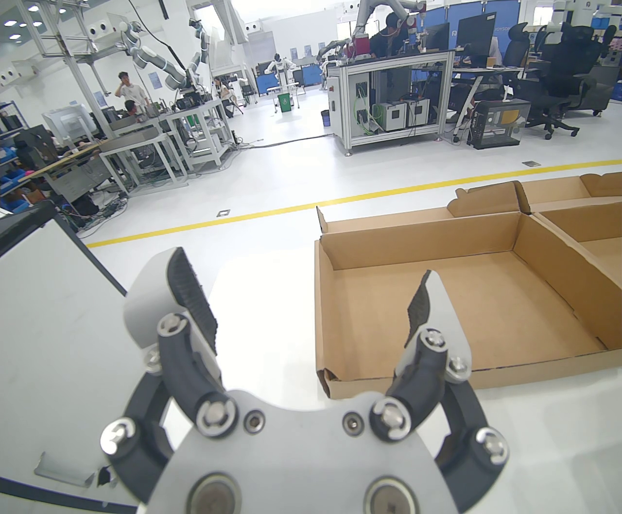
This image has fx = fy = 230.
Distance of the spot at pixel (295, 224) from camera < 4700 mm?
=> yes
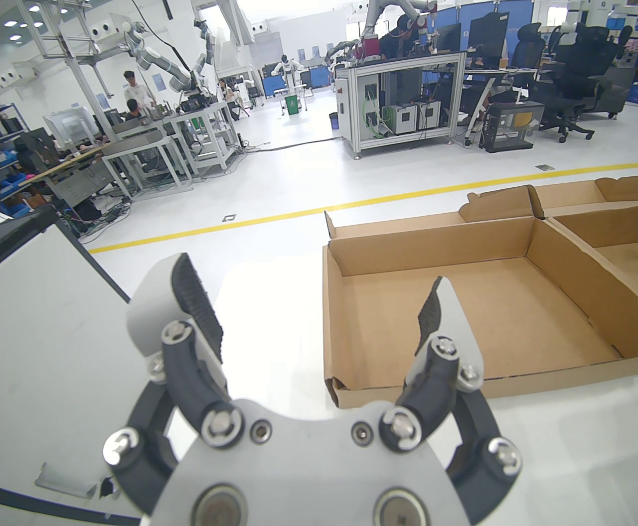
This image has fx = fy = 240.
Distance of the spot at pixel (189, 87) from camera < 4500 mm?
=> yes
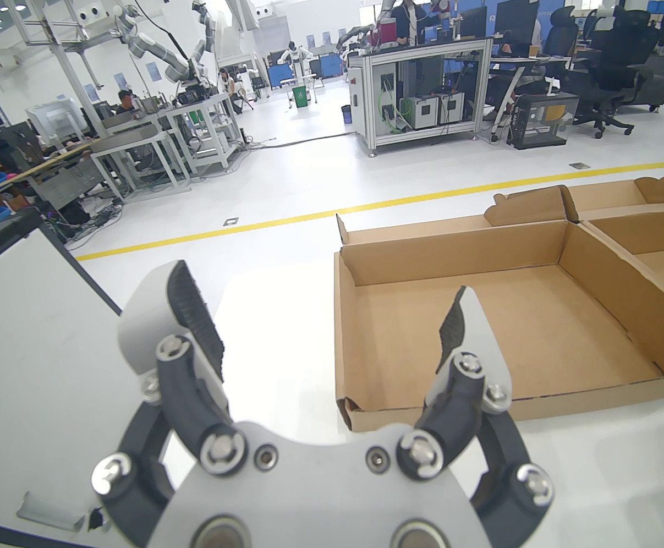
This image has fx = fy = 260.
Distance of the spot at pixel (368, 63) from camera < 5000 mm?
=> yes
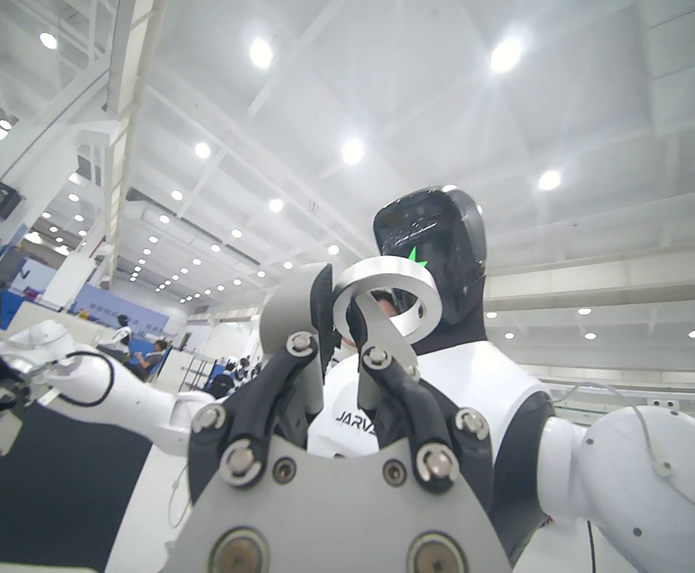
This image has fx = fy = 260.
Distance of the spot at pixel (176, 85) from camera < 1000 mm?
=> no
